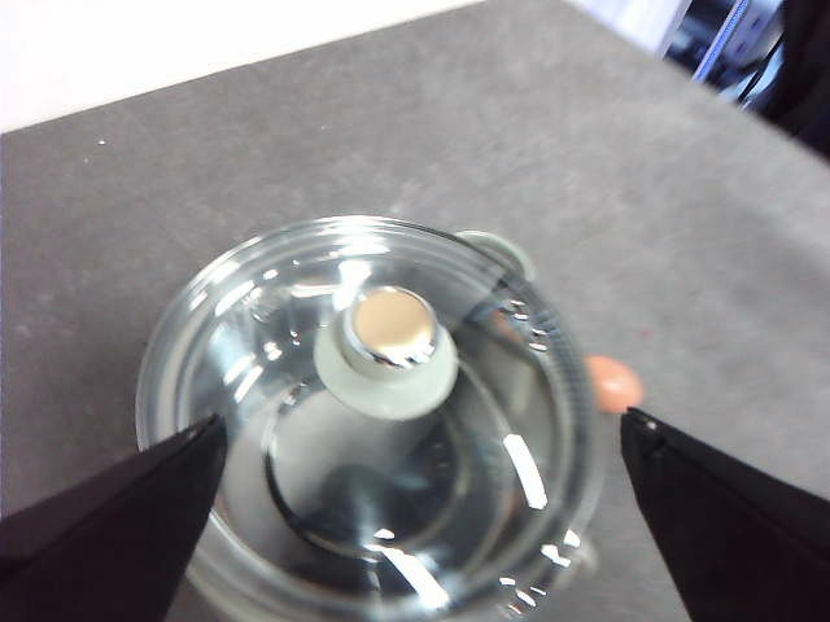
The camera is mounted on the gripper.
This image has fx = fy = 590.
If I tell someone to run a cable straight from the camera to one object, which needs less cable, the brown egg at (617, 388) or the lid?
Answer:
the lid
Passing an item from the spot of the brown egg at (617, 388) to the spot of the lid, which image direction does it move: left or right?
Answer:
left
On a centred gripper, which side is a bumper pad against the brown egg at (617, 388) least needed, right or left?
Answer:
left
